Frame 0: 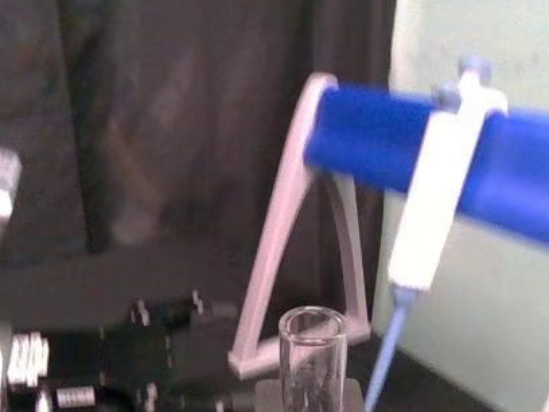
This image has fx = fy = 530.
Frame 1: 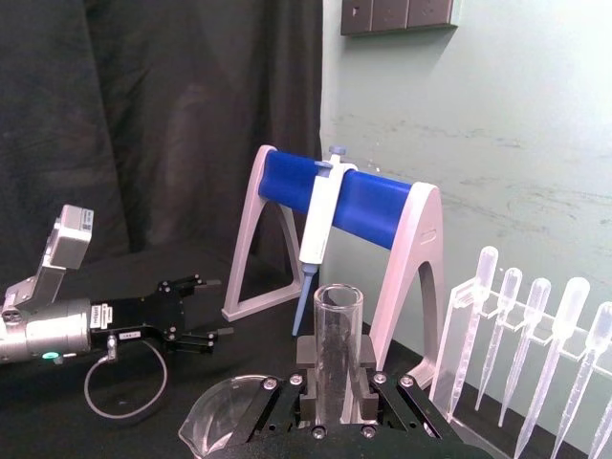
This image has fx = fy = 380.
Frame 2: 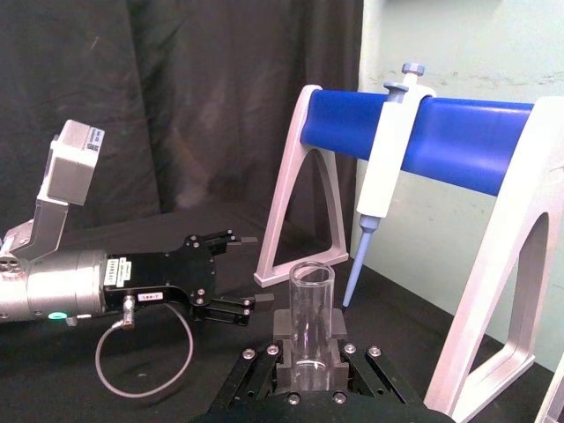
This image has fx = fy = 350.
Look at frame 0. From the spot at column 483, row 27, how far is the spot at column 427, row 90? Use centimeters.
I'd say 12.7 cm.
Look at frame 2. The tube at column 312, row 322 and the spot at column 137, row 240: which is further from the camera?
The spot at column 137, row 240 lies farther out.
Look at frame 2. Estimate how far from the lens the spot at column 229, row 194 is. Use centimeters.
81.5 cm, roughly.
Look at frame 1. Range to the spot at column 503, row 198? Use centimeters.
Somewhere near 70.0 cm.
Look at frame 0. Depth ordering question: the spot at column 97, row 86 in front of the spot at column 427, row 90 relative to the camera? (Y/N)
Y.
